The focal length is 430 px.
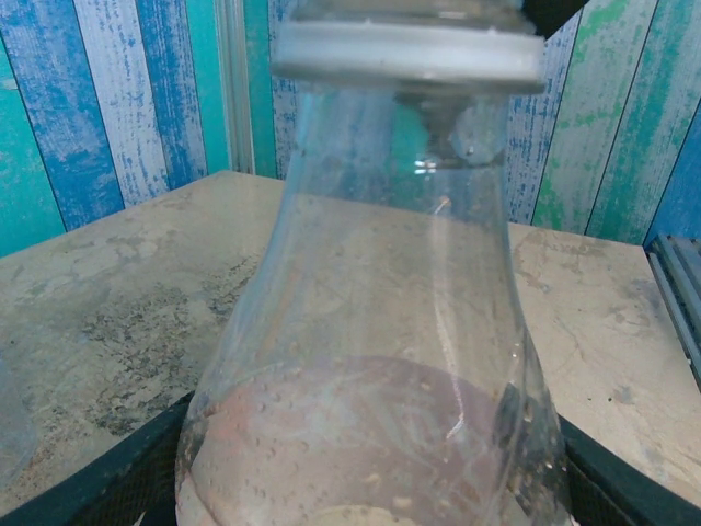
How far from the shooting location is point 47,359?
1.135 ft

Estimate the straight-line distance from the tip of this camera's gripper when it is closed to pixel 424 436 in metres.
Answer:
0.029

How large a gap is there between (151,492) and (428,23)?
0.090 meters

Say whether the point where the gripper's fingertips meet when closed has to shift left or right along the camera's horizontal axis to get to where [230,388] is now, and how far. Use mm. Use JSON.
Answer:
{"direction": "left", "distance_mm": 23}

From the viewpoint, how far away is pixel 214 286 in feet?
1.488

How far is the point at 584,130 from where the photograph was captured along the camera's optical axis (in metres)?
0.605

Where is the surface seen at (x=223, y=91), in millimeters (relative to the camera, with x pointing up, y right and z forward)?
(318, -238, 788)

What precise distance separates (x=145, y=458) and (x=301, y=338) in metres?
0.031

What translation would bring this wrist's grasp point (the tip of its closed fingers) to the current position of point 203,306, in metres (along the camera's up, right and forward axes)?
(-0.009, -0.148, 0.326)

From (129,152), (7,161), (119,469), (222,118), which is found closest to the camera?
(119,469)

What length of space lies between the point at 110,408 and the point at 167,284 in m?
0.171

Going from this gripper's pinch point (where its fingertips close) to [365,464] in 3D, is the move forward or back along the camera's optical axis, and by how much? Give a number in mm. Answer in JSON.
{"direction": "back", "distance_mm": 29}

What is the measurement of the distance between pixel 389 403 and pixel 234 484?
2.7 centimetres

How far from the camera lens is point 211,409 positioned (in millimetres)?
76

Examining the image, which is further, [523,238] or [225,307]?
[523,238]

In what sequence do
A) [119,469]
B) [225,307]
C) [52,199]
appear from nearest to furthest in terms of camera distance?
[119,469], [225,307], [52,199]

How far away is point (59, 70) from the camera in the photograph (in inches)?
20.68

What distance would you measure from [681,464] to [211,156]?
0.785 metres

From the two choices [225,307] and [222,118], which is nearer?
[225,307]

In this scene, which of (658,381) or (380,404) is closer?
(380,404)

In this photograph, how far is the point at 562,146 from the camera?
2.051 feet

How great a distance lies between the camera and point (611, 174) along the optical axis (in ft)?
2.021

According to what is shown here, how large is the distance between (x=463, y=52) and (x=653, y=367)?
1.312 ft

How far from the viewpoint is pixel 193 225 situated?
59.2 cm

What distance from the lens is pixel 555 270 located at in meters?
0.514

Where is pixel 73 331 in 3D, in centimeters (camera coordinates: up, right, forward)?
(-6.1, -25.0, 38.0)

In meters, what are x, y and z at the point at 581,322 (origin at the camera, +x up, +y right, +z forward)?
(-0.059, 0.226, 0.421)
